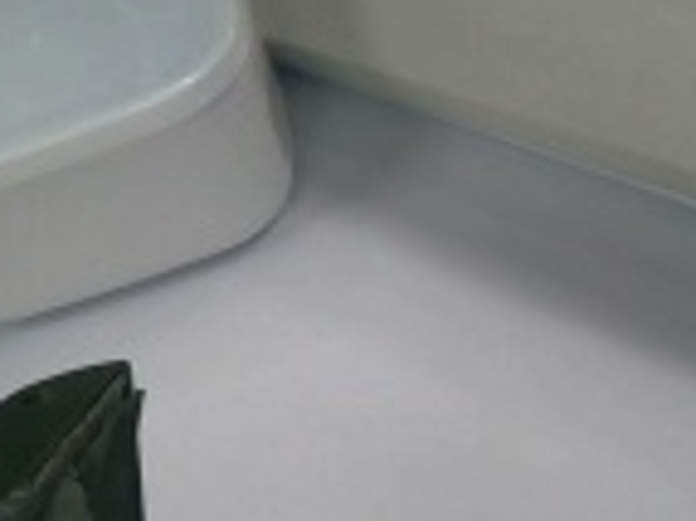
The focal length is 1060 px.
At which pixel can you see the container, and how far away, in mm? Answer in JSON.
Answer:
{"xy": [65, 114], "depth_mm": 288}

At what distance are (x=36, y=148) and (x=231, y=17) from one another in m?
0.064

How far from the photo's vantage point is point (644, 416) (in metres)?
0.249

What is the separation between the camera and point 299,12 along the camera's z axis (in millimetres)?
384

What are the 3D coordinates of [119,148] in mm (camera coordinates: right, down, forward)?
(-60, -29, 288)

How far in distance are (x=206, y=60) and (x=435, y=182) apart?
0.261ft

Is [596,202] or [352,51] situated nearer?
[596,202]

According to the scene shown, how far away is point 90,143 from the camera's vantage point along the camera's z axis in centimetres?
28.4

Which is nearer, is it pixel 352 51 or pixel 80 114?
pixel 80 114

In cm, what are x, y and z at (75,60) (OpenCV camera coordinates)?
(-7.5, -5.5, 30.7)

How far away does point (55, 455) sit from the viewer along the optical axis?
0.271ft

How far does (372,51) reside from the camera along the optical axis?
1.163 feet

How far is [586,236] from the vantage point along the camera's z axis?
29.3 cm

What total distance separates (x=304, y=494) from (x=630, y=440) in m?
0.081

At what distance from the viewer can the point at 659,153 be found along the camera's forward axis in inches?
11.22

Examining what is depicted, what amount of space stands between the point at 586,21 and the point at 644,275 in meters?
0.094

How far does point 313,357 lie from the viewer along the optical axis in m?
0.292
